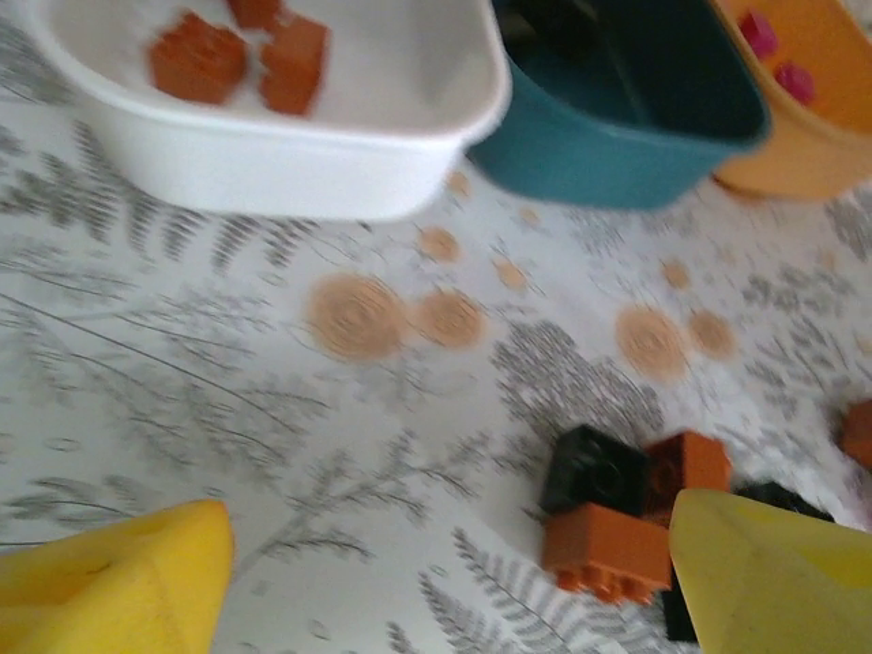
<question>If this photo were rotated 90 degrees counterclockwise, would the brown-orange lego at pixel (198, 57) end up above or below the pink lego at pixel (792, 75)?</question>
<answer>Below.</answer>
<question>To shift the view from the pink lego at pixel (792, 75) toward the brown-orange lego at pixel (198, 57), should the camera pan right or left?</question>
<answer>Left.</answer>
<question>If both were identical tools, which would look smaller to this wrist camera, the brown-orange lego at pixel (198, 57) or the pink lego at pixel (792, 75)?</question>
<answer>The pink lego.</answer>
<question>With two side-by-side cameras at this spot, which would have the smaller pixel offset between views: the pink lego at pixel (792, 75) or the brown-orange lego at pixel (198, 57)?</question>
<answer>The pink lego.</answer>
